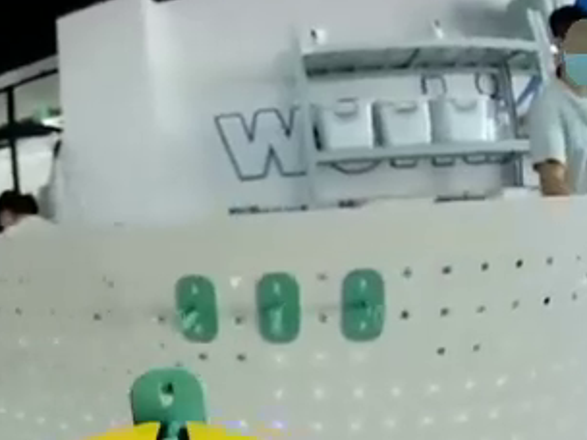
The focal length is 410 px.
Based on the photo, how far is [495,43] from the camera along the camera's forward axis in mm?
2031

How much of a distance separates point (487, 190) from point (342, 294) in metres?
2.77

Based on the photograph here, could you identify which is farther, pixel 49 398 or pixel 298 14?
pixel 298 14

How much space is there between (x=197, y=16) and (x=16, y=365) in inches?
113.99

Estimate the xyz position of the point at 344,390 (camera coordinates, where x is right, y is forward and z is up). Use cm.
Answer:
(3.8, 24.7, -10.7)

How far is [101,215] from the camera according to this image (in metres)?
2.57

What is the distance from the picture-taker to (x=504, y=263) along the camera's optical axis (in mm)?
234

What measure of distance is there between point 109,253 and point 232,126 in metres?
2.57

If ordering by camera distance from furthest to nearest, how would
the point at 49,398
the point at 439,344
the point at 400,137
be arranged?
the point at 400,137 → the point at 49,398 → the point at 439,344

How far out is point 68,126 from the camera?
8.307ft

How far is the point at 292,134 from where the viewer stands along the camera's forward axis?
8.861 feet

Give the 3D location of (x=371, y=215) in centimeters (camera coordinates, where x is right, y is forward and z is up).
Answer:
(4.6, 23.6, 0.3)

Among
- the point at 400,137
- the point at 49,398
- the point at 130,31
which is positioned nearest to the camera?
the point at 49,398

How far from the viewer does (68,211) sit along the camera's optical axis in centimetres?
244.1

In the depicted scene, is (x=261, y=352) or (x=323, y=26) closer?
(x=261, y=352)

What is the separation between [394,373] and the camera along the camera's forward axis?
244mm

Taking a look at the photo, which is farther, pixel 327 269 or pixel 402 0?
pixel 402 0

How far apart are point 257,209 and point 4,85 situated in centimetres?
295.5

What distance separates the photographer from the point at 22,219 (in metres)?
1.95

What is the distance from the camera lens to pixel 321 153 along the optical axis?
2.04 meters

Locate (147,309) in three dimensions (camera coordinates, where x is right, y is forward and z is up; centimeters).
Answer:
(-9.4, 25.1, -5.9)

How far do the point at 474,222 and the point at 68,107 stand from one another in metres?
2.96

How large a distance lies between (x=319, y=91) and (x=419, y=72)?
2.344ft
